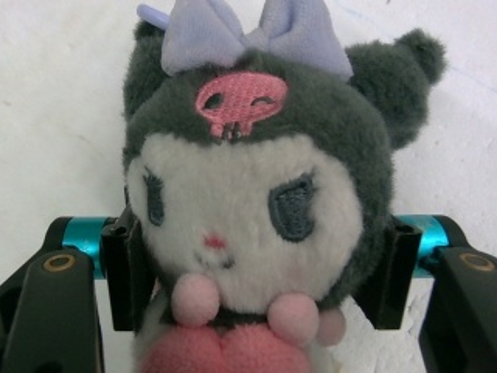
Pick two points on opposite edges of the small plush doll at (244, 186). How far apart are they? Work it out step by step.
True span ≈ 4.4 cm
Endpoints: (128, 186), (390, 186)
Span in pixels = 390 − 128 = 262 px
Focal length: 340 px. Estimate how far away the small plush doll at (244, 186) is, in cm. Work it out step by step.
Distance = focal length × true span / span in pixels = 340 × 4.4 / 262 = 5.7 cm
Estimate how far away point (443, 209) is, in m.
0.115
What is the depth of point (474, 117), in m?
0.119
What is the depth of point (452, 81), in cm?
12.2
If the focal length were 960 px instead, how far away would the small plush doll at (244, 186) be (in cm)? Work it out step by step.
Distance = focal length × true span / span in pixels = 960 × 4.4 / 262 = 16.1 cm
